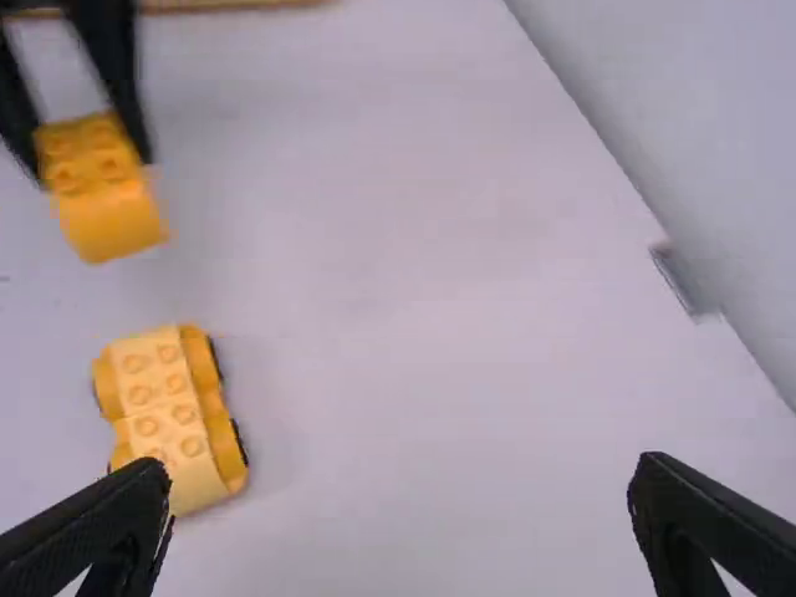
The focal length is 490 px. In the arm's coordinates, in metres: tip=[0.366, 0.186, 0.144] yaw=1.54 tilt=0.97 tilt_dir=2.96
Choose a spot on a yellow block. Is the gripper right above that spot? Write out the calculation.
Yellow block: at (92, 171)
Where the gripper would land: (330, 538)
Gap right in the picture ~ -0.104 m
Gap up in the picture ~ 0.115 m
Picture right, in the arm's axes = (cos(yaw), sin(yaw)) = (cos(1.54), sin(1.54)) = (0.031, 1.000)
Picture up, in the arm's axes = (-sin(yaw), cos(yaw)) = (-1.000, 0.031)
Move = gap right * picture right + gap up * picture up = -0.104 * (0.031, 1.000) + 0.115 * (-1.000, 0.031) = (-0.118, -0.100) m
Goal = tip + move = (0.366, 0.186) + (-0.118, -0.100) = (0.248, 0.086) m
Distance to move = sqrt((-0.118)**2 + (-0.100)**2) = 0.155 m
Lined up (within 0.02 m)? 0.155 >= 0.02, so no
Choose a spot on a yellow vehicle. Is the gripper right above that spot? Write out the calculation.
Yellow vehicle: at (158, 392)
Where the gripper would land: (330, 538)
Gap right in the picture ~ -0.087 m
Gap up in the picture ~ 0.059 m
Picture right, in the arm's axes = (cos(yaw), sin(yaw)) = (cos(1.54), sin(1.54)) = (0.031, 1.000)
Picture up, in the arm's axes = (-sin(yaw), cos(yaw)) = (-1.000, 0.031)
Move = gap right * picture right + gap up * picture up = -0.087 * (0.031, 1.000) + 0.059 * (-1.000, 0.031) = (-0.062, -0.085) m
Goal = tip + move = (0.366, 0.186) + (-0.062, -0.085) = (0.304, 0.101) m
Distance to move = sqrt((-0.062)**2 + (-0.085)**2) = 0.105 m
Lined up (within 0.02 m)? 0.105 >= 0.02, so no
